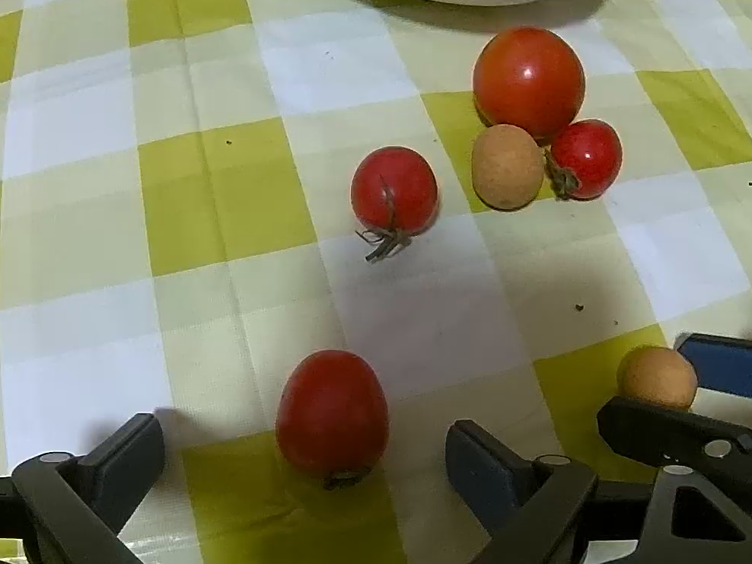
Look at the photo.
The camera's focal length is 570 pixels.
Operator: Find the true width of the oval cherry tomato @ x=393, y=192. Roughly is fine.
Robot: Best guess: 1 inch.
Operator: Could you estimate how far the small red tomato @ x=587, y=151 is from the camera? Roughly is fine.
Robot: About 7 inches from the camera.
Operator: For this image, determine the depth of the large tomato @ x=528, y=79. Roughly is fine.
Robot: Roughly 7 inches from the viewpoint.
